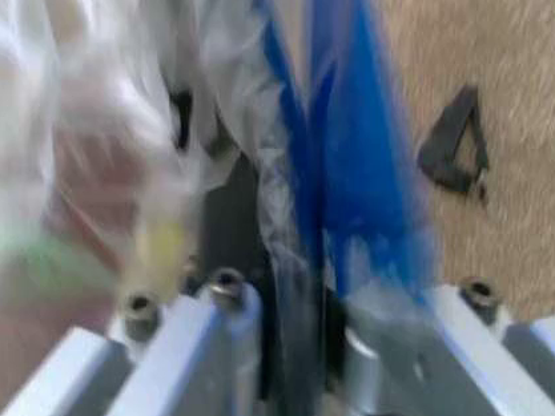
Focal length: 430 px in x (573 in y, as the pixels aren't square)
Prompt: What's the z-distance of the surface at [426, 117] from the camera? Answer in a sentence.
Response: In this image, the depth of the surface at [426, 117] is roughly 0.338m.

Prompt: how far between the surface at [543, 297] and the surface at [534, 80]
Answer in a sentence.
Response: Taking depth into account, the surface at [543, 297] and the surface at [534, 80] are 0.112m apart.

Prompt: Less than 0.5m between the lens and the surface at [545, 118]? Answer yes or no.
Response: Yes.

Prompt: How far away does the surface at [543, 297] sit from the point where this was shot? Answer in a sentence.
Response: The range from the camera to the surface at [543, 297] is 0.294m.

